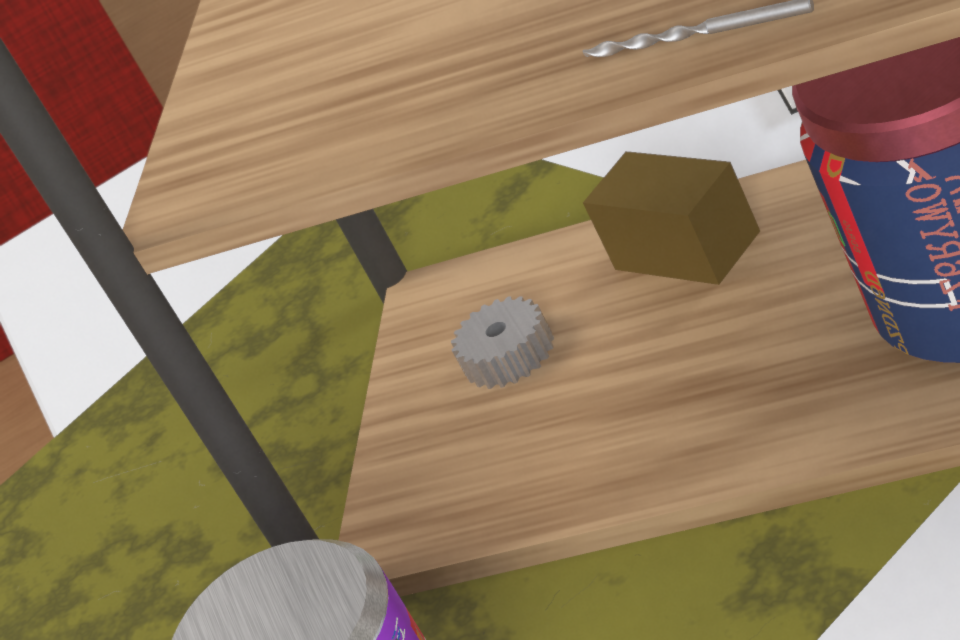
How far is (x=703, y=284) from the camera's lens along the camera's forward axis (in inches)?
33.22

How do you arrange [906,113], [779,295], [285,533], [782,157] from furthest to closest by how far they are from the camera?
[782,157], [779,295], [285,533], [906,113]

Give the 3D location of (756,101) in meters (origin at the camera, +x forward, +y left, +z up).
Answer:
(0.936, -0.111, 0.088)

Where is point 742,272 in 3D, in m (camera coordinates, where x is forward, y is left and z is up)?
(0.840, -0.094, 0.017)

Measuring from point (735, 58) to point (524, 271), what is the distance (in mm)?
253

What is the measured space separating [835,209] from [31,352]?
0.420 metres

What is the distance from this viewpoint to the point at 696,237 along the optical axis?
0.827 metres

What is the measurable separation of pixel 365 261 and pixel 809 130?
0.247 metres

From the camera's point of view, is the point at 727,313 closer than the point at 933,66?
No

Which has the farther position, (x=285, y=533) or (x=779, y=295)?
(x=779, y=295)

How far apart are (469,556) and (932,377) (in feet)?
0.538

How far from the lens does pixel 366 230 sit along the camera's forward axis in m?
0.909

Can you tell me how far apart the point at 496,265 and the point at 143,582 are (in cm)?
18.2

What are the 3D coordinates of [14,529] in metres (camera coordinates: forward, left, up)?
(0.920, 0.183, -0.083)

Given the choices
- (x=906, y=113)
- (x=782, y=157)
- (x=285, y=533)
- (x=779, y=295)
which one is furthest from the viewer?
(x=782, y=157)

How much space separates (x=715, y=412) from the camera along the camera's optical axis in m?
0.787

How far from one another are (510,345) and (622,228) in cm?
6.0

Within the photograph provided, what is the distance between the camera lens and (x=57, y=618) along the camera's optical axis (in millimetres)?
865

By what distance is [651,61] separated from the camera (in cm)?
67.2

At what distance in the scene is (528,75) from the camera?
694 mm

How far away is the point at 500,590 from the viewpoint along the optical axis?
0.777 m

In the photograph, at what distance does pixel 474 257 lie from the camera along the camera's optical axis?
36.09 inches
